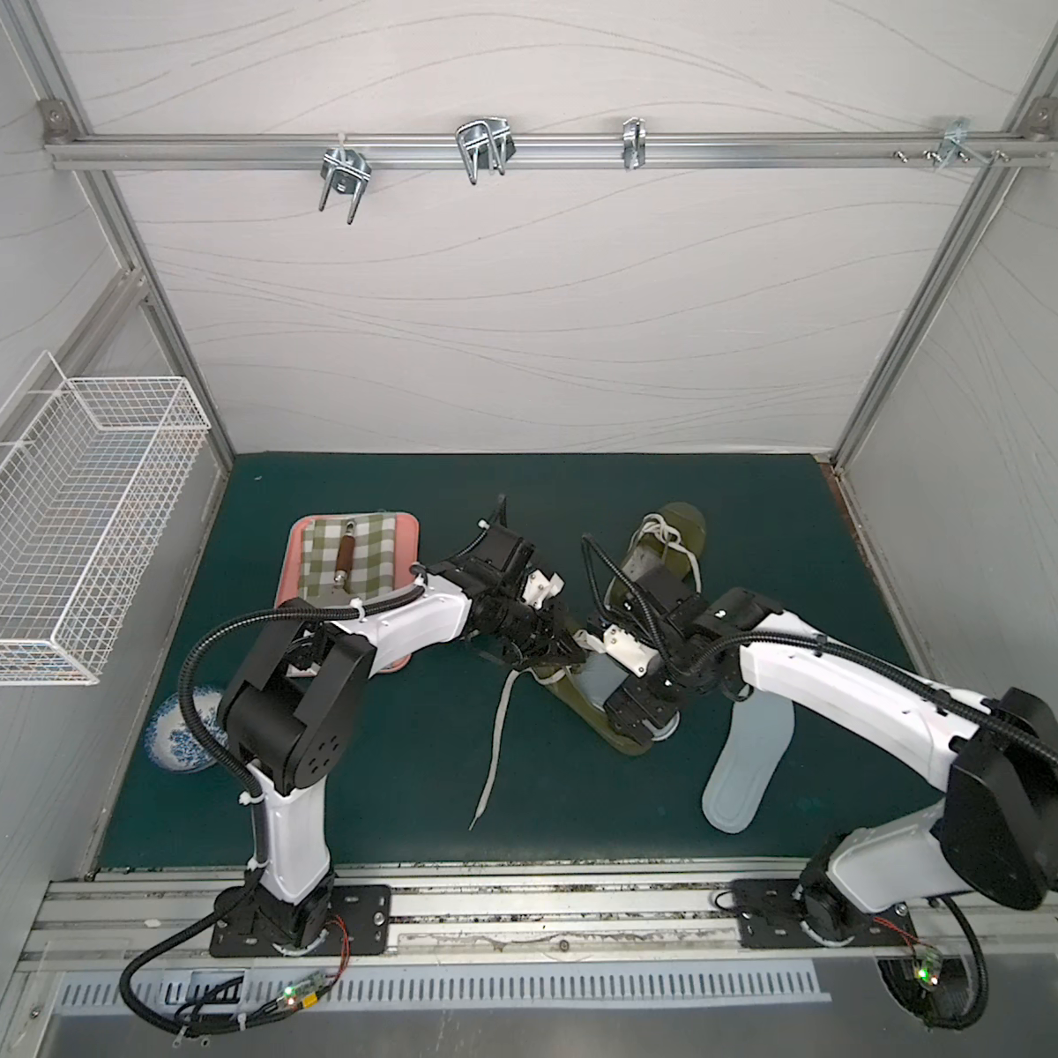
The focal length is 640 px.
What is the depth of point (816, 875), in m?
0.666
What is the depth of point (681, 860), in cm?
82.1
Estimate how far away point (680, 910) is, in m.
0.772
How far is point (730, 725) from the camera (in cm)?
89.6
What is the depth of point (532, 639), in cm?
81.0
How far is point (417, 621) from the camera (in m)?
0.605
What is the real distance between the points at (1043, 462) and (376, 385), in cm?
98.7
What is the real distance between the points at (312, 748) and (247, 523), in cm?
74.0
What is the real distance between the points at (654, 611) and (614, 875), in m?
0.353
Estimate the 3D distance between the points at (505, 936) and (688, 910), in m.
0.220
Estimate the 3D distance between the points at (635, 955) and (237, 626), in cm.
59.6
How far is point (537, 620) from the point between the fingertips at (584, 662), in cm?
11.2
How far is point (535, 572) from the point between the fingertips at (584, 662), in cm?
13.9
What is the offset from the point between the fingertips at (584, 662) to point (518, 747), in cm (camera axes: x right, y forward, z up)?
-8.9, 0.9, -11.8
